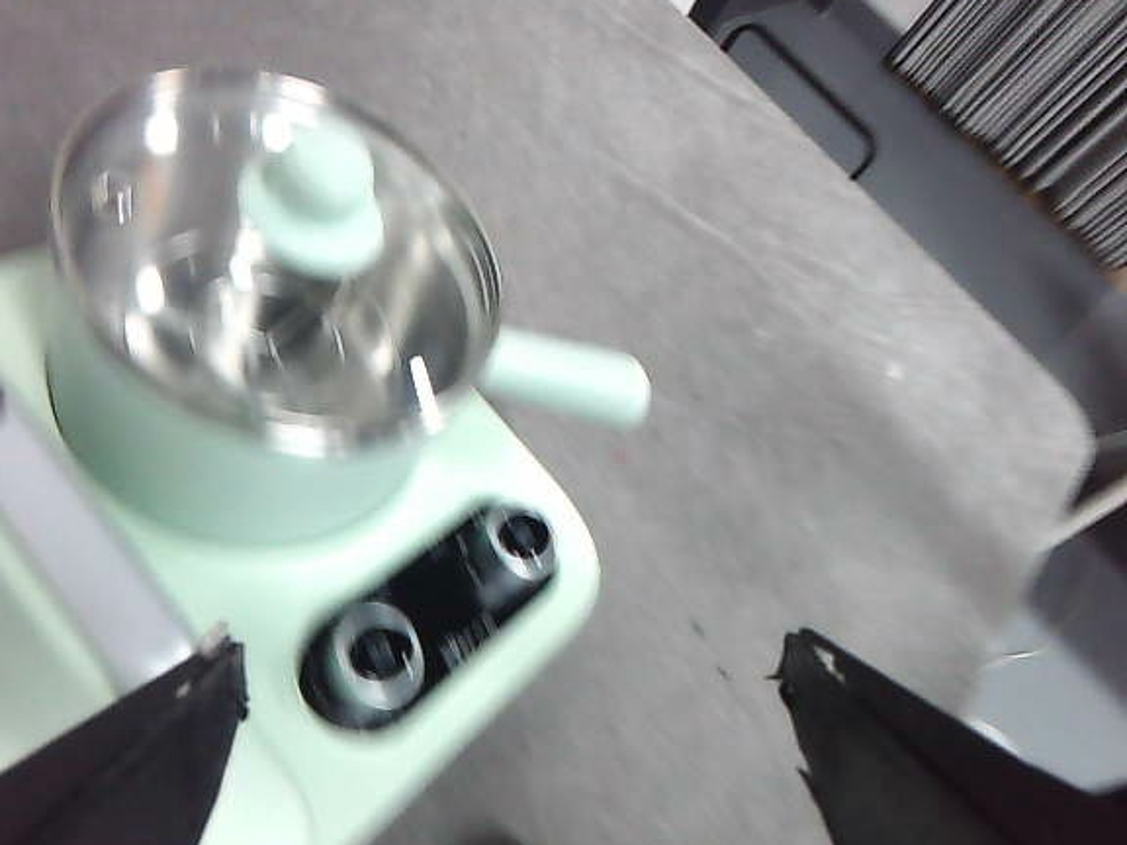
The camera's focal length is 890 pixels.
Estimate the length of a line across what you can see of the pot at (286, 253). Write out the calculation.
Actual size ≈ 16.9 cm
Opposite edges: (49, 372), (476, 220)
Size in the image = √((476 - 49)² + (372 - 220)²) = 453 px
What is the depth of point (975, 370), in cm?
75.2
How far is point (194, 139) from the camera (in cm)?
31.8
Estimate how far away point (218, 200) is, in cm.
31.2
